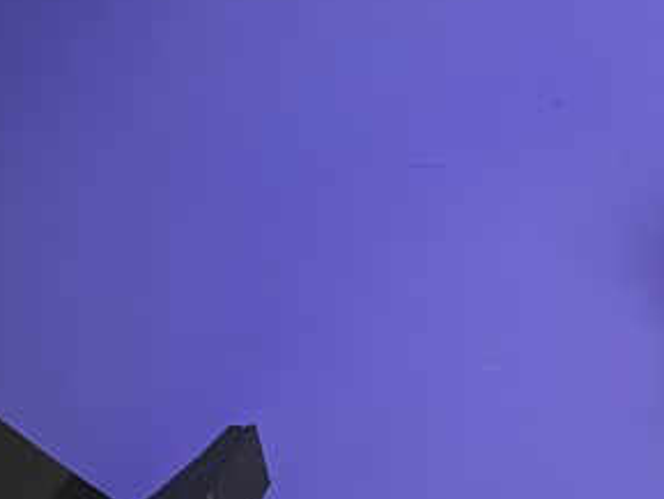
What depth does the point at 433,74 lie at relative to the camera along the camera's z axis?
0.806 ft

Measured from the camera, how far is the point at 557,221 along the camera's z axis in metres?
0.249

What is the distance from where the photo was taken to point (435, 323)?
28.1cm

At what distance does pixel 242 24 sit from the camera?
0.868ft

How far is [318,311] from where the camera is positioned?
0.979 feet

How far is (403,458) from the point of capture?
314 millimetres

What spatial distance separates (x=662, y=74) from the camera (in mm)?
216
